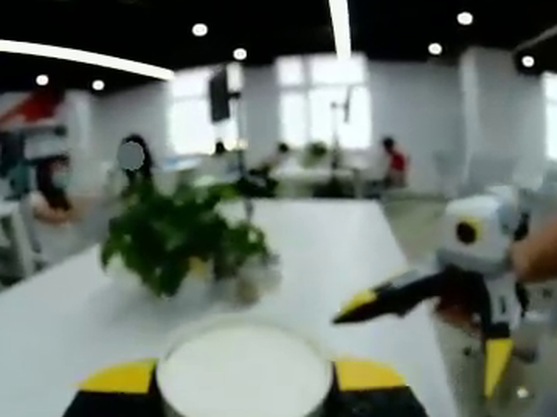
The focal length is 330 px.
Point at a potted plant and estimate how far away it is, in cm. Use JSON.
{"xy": [172, 236], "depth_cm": 65.1}
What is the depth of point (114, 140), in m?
6.653
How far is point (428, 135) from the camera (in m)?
4.651
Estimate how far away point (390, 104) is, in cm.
481.4
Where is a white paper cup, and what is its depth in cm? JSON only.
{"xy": [241, 382], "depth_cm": 8.6}
